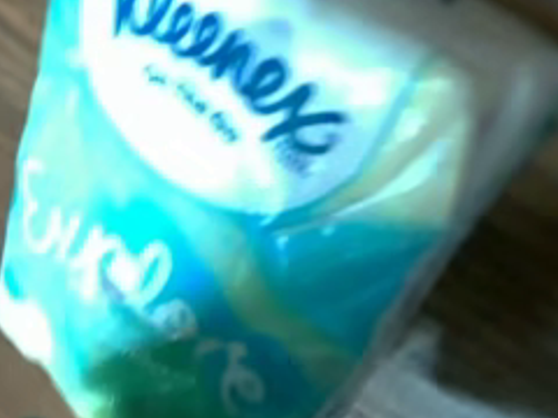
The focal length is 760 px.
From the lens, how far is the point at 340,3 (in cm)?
6.7

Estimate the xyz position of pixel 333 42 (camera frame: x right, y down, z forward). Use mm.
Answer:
(5, -15, 66)

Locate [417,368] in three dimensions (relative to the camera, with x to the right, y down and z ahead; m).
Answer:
(0.019, 0.022, 0.109)

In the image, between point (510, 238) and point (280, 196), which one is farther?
point (510, 238)

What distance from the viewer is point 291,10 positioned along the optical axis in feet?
0.22

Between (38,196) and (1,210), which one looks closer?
(38,196)

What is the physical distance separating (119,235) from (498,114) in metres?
0.04

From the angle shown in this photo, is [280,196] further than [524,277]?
No

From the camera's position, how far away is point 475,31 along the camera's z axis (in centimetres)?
7.3

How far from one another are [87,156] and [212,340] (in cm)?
2.4

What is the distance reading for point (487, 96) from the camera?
0.07 meters

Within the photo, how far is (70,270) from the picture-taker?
85 mm

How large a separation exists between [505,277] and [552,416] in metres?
0.02

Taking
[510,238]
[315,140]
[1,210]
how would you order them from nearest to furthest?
[315,140] < [510,238] < [1,210]

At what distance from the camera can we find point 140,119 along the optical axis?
2.99 inches

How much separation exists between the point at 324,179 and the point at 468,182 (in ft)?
0.04

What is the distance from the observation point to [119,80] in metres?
0.08

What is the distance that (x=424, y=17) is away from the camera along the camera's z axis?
7.1 cm

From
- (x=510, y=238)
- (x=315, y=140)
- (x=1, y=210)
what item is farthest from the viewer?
(x=1, y=210)

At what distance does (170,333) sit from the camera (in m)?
0.08

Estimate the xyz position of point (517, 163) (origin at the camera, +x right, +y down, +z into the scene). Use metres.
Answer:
(0.025, -0.005, 0.081)

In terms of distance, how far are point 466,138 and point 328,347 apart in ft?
0.08
